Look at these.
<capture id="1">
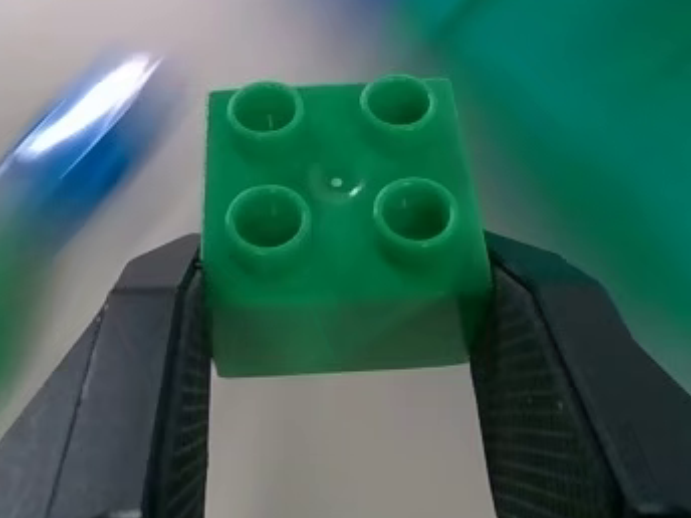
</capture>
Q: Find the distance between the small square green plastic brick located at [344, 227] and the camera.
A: 0.089 m.
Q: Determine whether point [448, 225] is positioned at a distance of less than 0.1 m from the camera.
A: Yes.
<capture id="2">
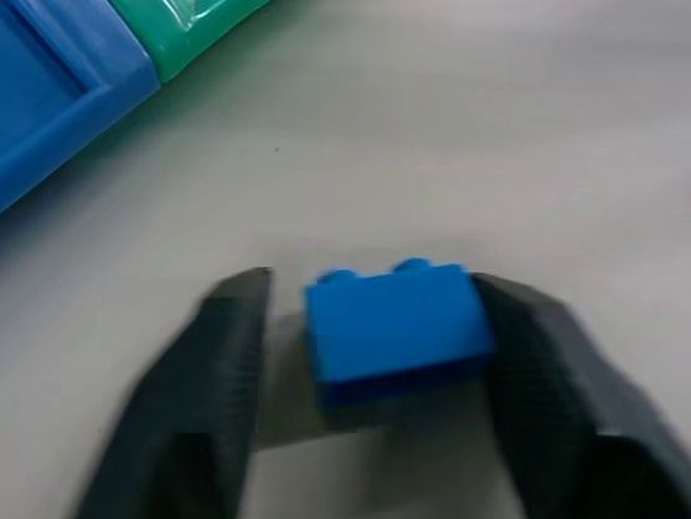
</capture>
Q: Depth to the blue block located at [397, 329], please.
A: 0.087 m.
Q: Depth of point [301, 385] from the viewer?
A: 0.092 m.
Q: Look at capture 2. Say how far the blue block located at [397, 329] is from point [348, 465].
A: 0.026 m.
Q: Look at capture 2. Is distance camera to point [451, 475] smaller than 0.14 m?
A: Yes.
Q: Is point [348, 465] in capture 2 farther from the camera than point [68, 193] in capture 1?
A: No.
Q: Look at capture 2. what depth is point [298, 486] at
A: 0.084 m.
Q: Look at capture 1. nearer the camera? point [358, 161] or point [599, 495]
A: Point [599, 495].
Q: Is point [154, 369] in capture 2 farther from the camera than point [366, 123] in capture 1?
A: No.
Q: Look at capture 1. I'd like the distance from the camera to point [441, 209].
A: 0.089 m.
